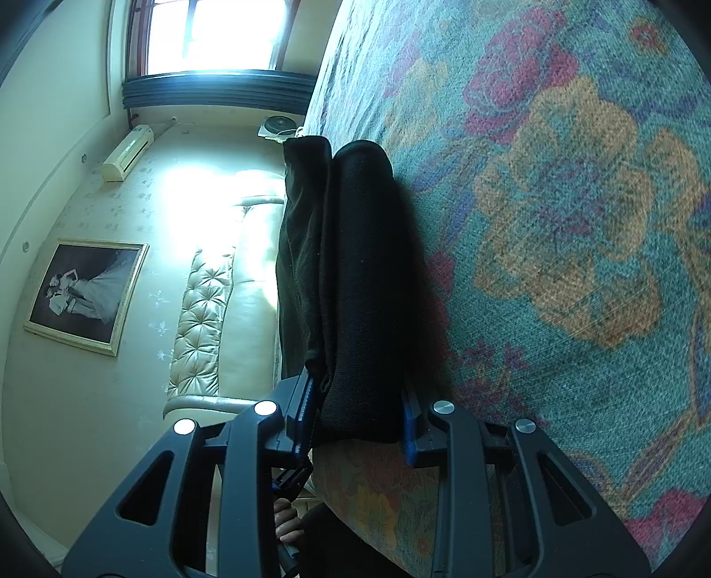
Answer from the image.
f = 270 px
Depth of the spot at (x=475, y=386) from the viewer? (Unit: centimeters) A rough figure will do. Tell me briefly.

It's roughly 10 centimeters from the lens.

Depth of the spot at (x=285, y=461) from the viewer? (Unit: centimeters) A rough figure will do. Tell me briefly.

It's roughly 7 centimeters from the lens.

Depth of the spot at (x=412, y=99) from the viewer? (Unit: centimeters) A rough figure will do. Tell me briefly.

It's roughly 14 centimeters from the lens.

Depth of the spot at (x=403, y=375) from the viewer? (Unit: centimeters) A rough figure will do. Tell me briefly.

It's roughly 11 centimeters from the lens.

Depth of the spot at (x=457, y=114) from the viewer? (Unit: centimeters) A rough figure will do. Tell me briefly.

It's roughly 10 centimeters from the lens.

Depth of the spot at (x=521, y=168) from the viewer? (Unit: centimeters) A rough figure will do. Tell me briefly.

It's roughly 7 centimeters from the lens.

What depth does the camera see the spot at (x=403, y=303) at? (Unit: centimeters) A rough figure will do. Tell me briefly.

Approximately 12 centimeters.

